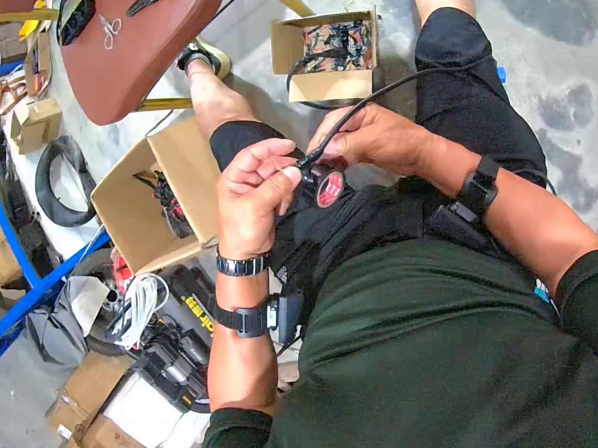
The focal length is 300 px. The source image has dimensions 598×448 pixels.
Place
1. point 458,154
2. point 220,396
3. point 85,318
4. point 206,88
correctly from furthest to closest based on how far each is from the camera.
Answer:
point 85,318 → point 206,88 → point 220,396 → point 458,154

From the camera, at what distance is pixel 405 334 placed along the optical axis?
221 mm

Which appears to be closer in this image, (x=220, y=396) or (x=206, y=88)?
(x=220, y=396)

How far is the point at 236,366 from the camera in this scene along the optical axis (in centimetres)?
31.2

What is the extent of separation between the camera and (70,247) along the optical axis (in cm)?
115.6

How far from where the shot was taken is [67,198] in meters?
1.201

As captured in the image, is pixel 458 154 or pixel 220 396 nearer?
pixel 458 154

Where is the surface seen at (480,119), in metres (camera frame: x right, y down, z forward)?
(0.234, -0.141, 0.314)

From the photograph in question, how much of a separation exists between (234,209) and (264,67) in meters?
0.647

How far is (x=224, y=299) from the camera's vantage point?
317mm

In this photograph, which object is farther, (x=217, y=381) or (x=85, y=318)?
(x=85, y=318)

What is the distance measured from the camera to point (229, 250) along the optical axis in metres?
0.300

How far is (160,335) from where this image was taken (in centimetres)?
94.3

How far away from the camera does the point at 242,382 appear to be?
31.0cm

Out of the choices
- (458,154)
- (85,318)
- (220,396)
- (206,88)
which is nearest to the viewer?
(458,154)

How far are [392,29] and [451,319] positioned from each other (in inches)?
27.38

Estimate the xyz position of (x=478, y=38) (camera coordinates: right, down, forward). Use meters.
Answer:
(0.268, -0.299, 0.327)

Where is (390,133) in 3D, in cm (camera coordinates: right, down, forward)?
(9.2, -9.5, 28.2)

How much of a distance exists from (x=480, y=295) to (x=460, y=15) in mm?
427

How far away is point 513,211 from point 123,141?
1321 millimetres

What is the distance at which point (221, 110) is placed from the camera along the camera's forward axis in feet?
1.912

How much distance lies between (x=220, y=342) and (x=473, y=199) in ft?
1.069

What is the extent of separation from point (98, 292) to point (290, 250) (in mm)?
1257
